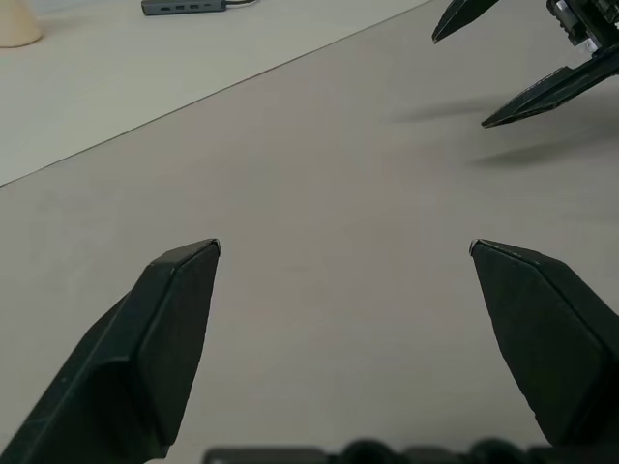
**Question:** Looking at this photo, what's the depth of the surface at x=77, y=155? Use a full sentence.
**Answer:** In this image, the depth of the surface at x=77, y=155 is roughly 11.8 inches.

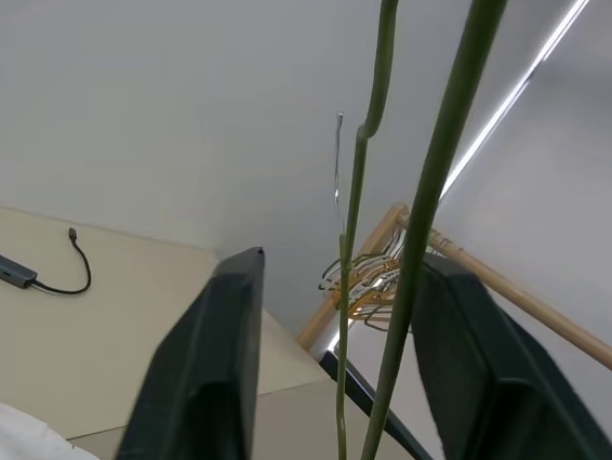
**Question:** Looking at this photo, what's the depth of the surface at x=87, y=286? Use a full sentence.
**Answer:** In this image, the depth of the surface at x=87, y=286 is roughly 21.3 inches.

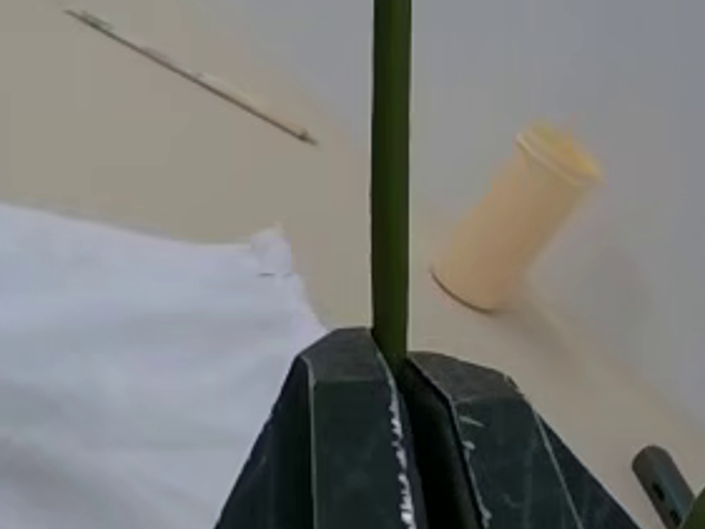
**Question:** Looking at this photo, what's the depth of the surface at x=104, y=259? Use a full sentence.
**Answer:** In this image, the depth of the surface at x=104, y=259 is roughly 16.4 inches.

